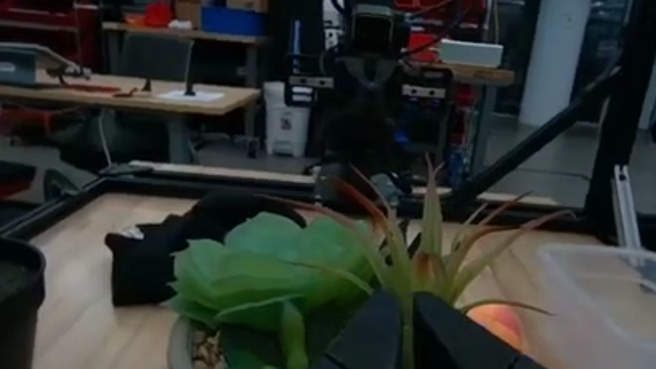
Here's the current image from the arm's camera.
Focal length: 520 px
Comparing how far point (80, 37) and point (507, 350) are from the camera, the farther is point (80, 37).
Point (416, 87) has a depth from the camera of 23.9 inches.
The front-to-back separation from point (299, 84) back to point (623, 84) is 4.8 inches.
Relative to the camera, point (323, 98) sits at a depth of 23.3 inches.
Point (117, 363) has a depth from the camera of 15.0 inches.
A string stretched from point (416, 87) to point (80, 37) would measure 215.1 inches.
